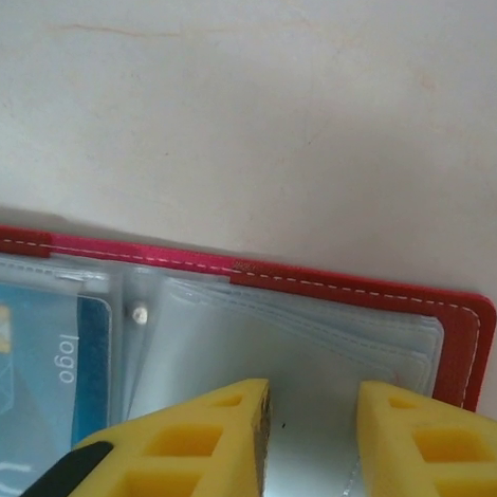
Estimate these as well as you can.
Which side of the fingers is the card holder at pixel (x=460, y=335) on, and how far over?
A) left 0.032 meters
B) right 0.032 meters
B) right 0.032 meters
